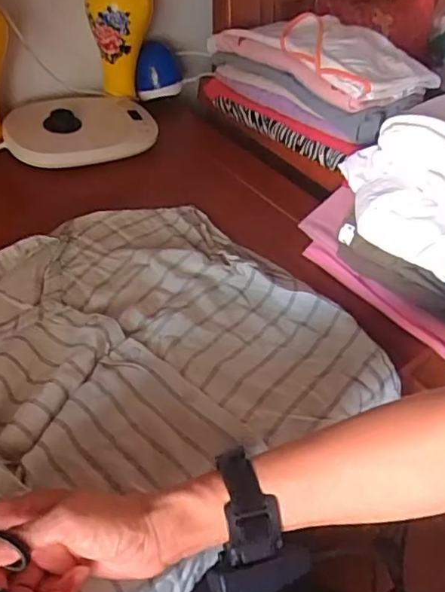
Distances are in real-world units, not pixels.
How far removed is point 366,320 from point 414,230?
5.02 inches

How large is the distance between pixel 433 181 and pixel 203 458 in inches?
14.15

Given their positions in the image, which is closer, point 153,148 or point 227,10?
point 153,148

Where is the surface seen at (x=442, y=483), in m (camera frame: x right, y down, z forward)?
(0.142, 0.122, 0.377)

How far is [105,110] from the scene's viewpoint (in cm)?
79.8

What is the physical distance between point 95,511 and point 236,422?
0.182m

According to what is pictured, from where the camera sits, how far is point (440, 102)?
0.630m

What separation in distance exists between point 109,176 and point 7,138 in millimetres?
152

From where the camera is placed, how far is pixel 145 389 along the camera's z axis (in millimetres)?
520

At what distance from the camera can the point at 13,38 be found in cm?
68.3

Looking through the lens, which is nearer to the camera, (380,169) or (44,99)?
(380,169)

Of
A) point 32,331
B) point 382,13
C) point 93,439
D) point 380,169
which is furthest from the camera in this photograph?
point 382,13

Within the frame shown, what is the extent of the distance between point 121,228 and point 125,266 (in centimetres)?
7.4

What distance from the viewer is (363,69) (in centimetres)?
69.1

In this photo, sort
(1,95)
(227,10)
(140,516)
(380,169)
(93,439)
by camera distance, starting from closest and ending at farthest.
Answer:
(140,516) → (93,439) → (380,169) → (1,95) → (227,10)

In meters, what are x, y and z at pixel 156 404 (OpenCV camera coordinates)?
(-0.062, 0.101, 0.514)

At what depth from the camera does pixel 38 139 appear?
746 millimetres

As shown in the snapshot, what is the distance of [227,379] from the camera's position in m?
0.548

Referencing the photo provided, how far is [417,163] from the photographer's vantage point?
1.892 feet

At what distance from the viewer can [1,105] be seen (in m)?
0.767

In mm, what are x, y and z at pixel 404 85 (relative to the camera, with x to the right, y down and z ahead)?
(234, -272, 720)

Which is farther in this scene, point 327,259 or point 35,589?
point 327,259

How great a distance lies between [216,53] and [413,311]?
48.7cm
